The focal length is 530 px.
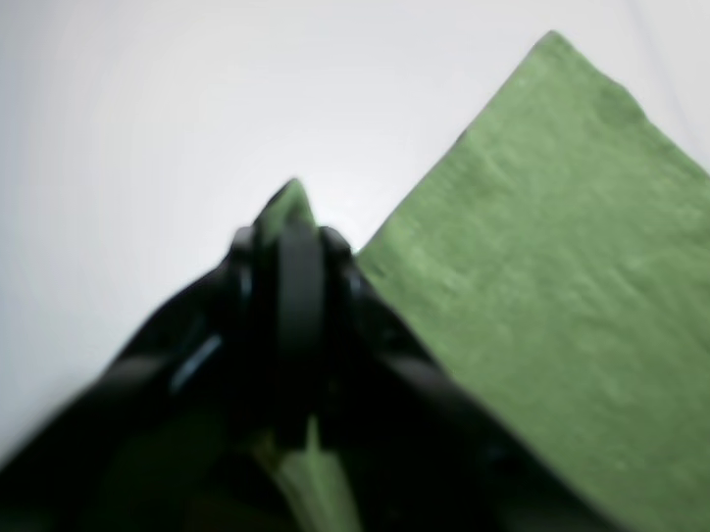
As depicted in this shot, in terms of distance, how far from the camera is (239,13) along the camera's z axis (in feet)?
0.884

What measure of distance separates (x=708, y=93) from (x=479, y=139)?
0.684 ft

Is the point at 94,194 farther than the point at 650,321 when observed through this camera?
No

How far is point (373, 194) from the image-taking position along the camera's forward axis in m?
0.256

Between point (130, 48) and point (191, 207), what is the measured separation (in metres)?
0.085

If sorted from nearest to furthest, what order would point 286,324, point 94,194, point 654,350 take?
point 286,324 → point 94,194 → point 654,350

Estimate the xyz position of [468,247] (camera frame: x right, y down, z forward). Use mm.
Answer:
(52, -8, 267)

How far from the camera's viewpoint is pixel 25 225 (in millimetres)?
185

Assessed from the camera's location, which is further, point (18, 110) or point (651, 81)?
point (651, 81)

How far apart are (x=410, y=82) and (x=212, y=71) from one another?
0.352 ft

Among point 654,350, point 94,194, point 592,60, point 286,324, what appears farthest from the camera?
point 592,60

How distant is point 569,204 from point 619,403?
105 mm

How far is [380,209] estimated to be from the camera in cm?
25.4

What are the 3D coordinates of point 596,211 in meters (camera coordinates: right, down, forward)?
(0.128, -0.029, 0.310)

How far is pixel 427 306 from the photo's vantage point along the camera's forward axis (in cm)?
24.3

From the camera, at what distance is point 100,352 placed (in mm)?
178

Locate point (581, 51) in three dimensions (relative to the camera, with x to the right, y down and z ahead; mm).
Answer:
(139, -134, 366)

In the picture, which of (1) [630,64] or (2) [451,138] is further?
(1) [630,64]

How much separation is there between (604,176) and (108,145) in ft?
0.866

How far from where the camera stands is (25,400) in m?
0.163

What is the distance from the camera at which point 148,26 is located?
244mm

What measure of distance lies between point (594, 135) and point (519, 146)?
56 millimetres

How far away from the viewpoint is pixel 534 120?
32.1cm
